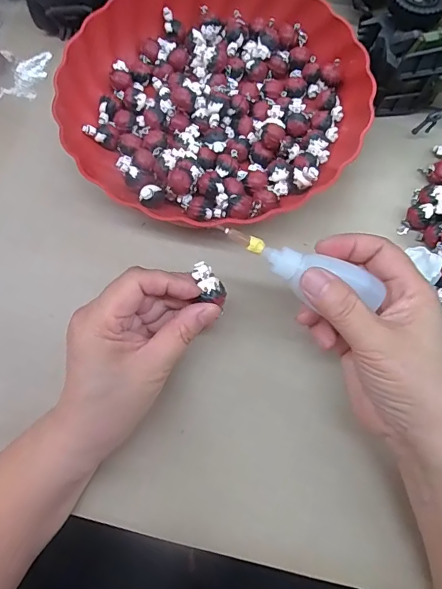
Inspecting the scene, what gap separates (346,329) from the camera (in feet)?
0.715

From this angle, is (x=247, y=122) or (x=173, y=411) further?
(x=247, y=122)

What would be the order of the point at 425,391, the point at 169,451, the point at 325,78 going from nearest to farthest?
the point at 425,391
the point at 169,451
the point at 325,78

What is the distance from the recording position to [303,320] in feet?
0.825

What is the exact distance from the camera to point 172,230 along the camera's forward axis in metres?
0.346

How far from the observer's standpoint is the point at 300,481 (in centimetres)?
28.4

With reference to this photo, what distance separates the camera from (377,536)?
0.885 ft

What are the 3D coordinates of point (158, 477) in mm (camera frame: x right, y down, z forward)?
(-41, 121, 286)

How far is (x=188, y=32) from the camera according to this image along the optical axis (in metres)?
0.392

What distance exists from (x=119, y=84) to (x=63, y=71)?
49 mm

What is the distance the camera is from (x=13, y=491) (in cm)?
25.2

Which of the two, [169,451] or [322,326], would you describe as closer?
[322,326]

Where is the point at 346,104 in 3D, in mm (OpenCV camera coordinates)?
(107, -162, 356)

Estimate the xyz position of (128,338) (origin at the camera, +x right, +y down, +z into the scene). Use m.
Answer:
(-0.053, 0.025, 0.248)

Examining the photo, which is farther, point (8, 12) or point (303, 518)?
point (8, 12)

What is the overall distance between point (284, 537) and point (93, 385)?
6.17 inches

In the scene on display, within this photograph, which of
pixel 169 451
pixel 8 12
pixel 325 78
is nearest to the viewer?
pixel 169 451

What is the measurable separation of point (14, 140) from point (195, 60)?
174 mm

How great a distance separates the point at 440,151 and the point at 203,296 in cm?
24.8

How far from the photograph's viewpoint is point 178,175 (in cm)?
31.6

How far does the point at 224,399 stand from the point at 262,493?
0.065 meters

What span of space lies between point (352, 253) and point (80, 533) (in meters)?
0.348

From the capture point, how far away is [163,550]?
380mm
